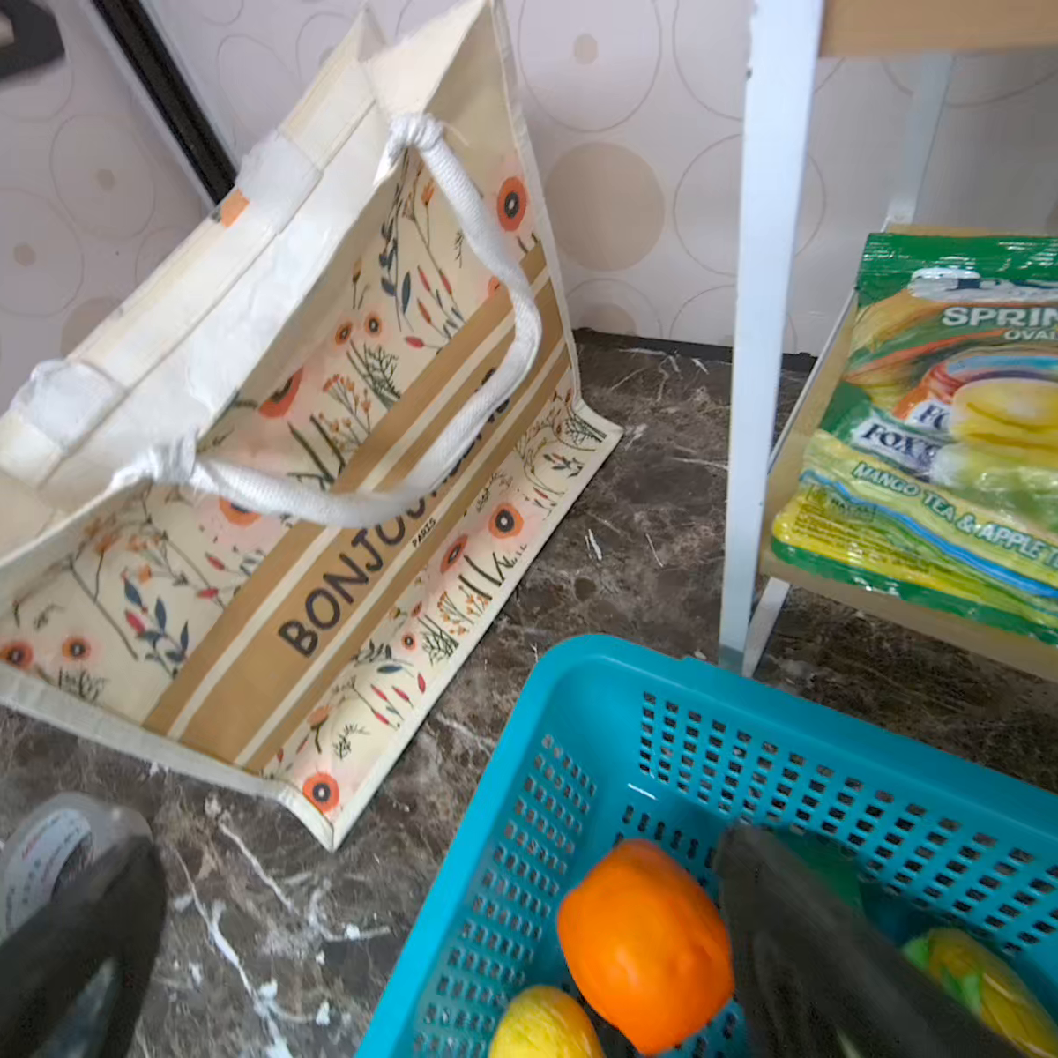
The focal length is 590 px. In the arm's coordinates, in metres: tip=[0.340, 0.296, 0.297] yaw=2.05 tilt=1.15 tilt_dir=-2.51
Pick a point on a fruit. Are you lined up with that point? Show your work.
Fruit: at (645, 942)
Where the gripper would land if lowered straight down: (598, 953)
Offset right in the image ≈ 0.021 m
Offset up in the image ≈ 0.004 m
Image right, in the arm's axes = (cos(yaw), sin(yaw)) = (cos(2.05), sin(2.05)) = (-0.461, 0.887)
Image up, in the arm's axes = (-sin(yaw), cos(yaw)) = (-0.887, -0.461)
Move = offset right · image right + offset up · image up = 0.021 · (-0.461, 0.887) + 0.004 · (-0.887, -0.461) = (-0.013, 0.017) m
New position = tip + move = (0.340, 0.296) + (-0.013, 0.017) = (0.327, 0.313) m
Length of the move = √((-0.013)² + 0.017²) = 0.021 m
Lined up (within 0.02 m)? 0.021 ≥ 0.02, so no
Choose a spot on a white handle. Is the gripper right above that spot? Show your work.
White handle: at (169, 465)
Where the gripper would land if lowered straight down: (598, 953)
Offset right in the image ≈ -0.111 m
Offset up in the image ≈ 0.134 m
Image right, in the arm's axes = (cos(yaw), sin(yaw)) = (cos(2.05), sin(2.05)) = (-0.461, 0.887)
Image up, in the arm's axes = (-sin(yaw), cos(yaw)) = (-0.887, -0.461)
Move = offset right · image right + offset up · image up = -0.111 · (-0.461, 0.887) + 0.134 · (-0.887, -0.461) = (-0.068, -0.160) m
New position = tip + move = (0.340, 0.296) + (-0.068, -0.160) = (0.272, 0.136) m
Length of the move = √((-0.068)² + (-0.160)²) = 0.174 m
Lined up (within 0.02 m)? 0.174 ≥ 0.02, so no
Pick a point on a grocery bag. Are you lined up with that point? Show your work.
Grocery bag: at (216, 560)
Where the gripper would land if lowered straight down: (598, 953)
Offset right in the image ≈ -0.140 m
Offset up in the image ≈ 0.144 m
Image right, in the arm's axes = (cos(yaw), sin(yaw)) = (cos(2.05), sin(2.05)) = (-0.461, 0.887)
Image up, in the arm's axes = (-sin(yaw), cos(yaw)) = (-0.887, -0.461)
Move = offset right · image right + offset up · image up = -0.140 · (-0.461, 0.887) + 0.144 · (-0.887, -0.461) = (-0.063, -0.191) m
New position = tip + move = (0.340, 0.296) + (-0.063, -0.191) = (0.277, 0.105) m
Length of the move = √((-0.063)² + (-0.191)²) = 0.201 m
Lined up (within 0.02 m)? 0.201 ≥ 0.02, so no
